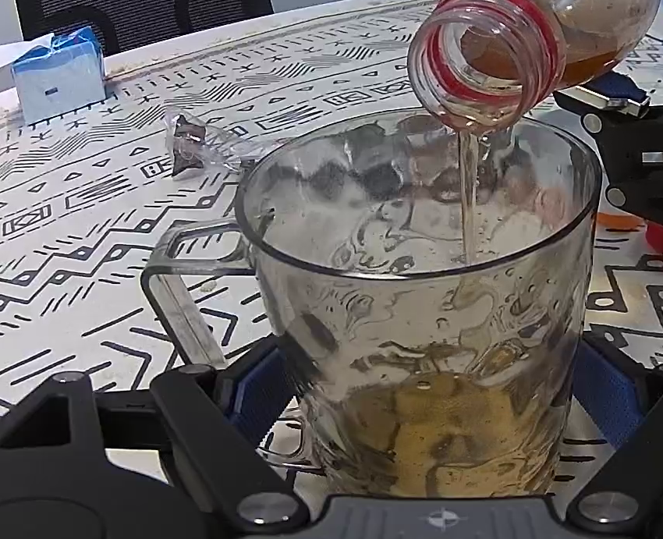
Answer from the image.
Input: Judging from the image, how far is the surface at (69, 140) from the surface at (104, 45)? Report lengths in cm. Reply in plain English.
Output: 54.4 cm or so.
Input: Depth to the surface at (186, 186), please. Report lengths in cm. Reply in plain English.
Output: It's 36.9 cm away.
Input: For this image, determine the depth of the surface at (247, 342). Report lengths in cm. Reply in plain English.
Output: It's 23.4 cm away.
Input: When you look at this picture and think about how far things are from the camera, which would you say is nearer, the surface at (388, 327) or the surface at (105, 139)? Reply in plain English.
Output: The closer one is the surface at (388, 327).
